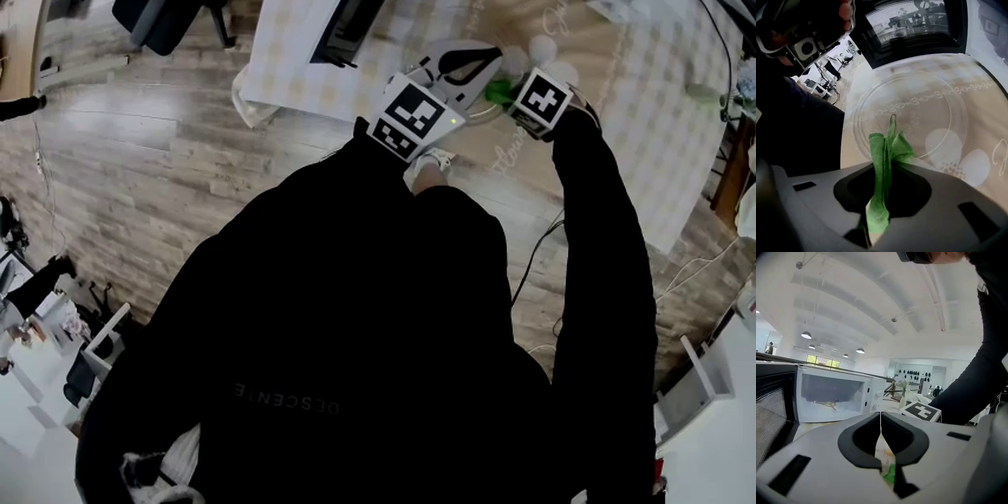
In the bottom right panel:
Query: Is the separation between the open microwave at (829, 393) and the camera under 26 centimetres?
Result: no
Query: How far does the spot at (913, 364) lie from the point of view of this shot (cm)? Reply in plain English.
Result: Depth: 513 centimetres.
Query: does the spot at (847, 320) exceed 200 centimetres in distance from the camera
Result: yes
